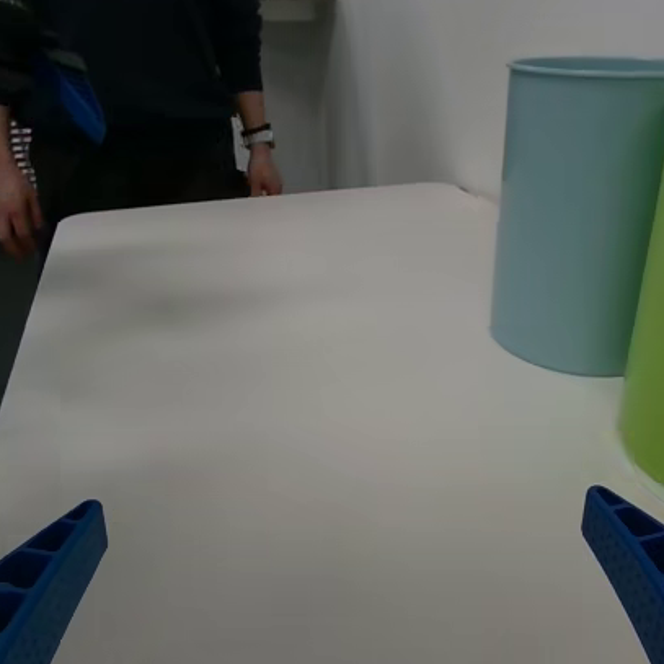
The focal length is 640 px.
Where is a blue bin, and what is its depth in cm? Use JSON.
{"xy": [583, 168], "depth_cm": 42.9}
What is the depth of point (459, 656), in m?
0.278
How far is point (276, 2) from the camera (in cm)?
152.2
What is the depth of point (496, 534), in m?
0.345
